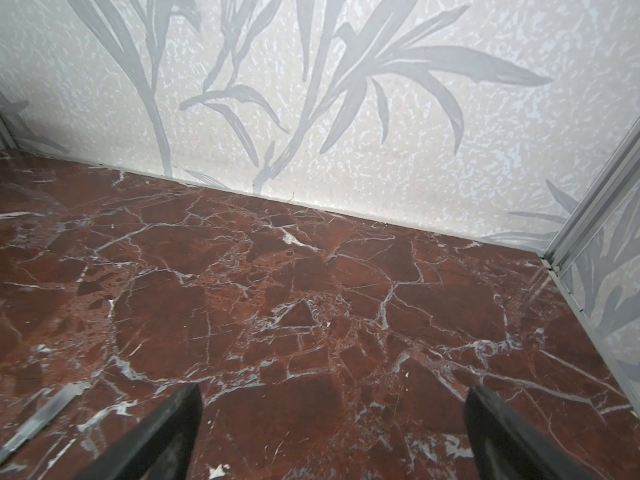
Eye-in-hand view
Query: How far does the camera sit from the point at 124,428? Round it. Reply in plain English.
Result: Looks like 24 cm.
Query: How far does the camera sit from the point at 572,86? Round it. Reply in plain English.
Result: Looks like 38 cm.
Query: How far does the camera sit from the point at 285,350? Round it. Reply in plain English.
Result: Looks like 30 cm.
